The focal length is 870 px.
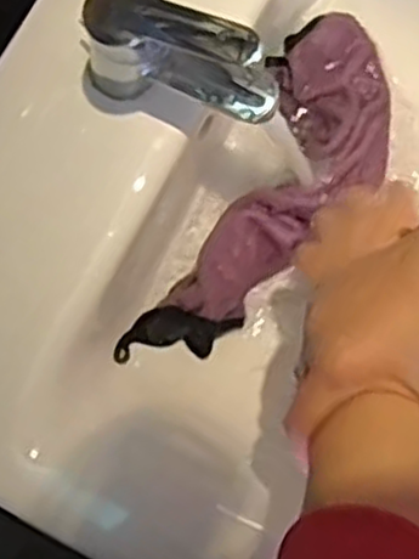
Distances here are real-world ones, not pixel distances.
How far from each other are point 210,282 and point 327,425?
0.21 metres

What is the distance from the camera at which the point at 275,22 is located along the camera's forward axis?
2.222ft

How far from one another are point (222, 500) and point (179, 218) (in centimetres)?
20.7

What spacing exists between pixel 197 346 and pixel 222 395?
4.0cm

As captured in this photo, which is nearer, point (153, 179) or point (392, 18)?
point (153, 179)

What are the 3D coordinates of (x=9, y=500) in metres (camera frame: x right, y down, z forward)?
(-0.119, 0.130, 0.552)

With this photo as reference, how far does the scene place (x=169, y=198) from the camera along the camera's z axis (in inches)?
25.71

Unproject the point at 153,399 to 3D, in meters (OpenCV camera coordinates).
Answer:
(-0.037, 0.079, 0.604)

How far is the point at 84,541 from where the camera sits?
1.795 ft

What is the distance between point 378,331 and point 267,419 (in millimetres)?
250

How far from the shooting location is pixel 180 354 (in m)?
0.64

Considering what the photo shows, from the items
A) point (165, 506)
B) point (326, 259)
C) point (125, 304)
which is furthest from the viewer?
point (125, 304)

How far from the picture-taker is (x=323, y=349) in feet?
1.35

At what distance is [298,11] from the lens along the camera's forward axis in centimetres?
67.0

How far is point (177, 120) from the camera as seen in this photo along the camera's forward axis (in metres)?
0.58

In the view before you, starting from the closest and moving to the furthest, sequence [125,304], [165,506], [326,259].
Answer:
1. [326,259]
2. [165,506]
3. [125,304]

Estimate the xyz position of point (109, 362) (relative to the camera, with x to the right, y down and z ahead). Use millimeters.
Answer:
(-68, 56, 616)

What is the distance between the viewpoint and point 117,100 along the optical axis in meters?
0.57

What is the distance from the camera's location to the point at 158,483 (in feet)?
1.87

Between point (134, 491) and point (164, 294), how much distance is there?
0.485 feet

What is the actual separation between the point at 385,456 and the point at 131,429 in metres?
0.21

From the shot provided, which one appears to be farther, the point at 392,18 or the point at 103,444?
the point at 392,18

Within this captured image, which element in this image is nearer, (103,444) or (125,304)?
(103,444)
